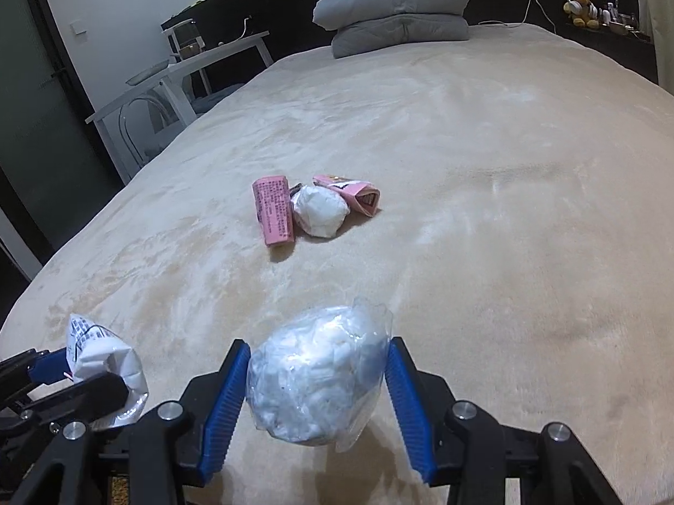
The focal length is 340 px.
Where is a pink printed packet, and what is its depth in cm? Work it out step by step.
Location: (362, 197)
Edge pixels: (313, 178), (378, 202)
Apparent size = sqrt((378 - 313)^2 + (202 - 178)^2) = 69 px
True size: about 6.8 cm
Distance from the camera = focal length * true size / apparent size = 340 * 6.8 / 69 = 33.5 cm
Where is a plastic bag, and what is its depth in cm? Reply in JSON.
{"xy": [314, 379], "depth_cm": 9.6}
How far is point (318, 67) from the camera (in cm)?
114.6
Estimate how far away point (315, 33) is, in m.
1.588
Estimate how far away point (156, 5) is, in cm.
159.9
